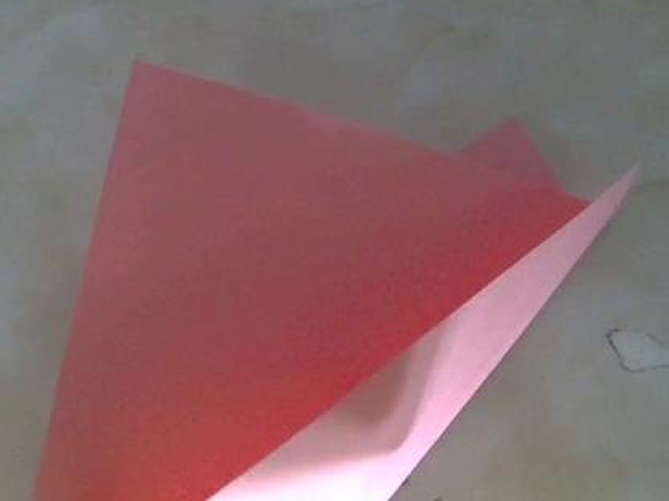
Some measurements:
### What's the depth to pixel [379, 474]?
10.9 cm

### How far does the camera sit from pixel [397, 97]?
12.0 cm

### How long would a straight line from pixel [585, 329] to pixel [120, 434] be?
8.4 cm

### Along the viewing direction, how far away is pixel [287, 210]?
11.4 cm

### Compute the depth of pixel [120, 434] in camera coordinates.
10.8 cm

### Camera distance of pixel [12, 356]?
11.3 cm

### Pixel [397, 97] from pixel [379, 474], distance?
6.8 cm

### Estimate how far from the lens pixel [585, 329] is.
11.4 cm

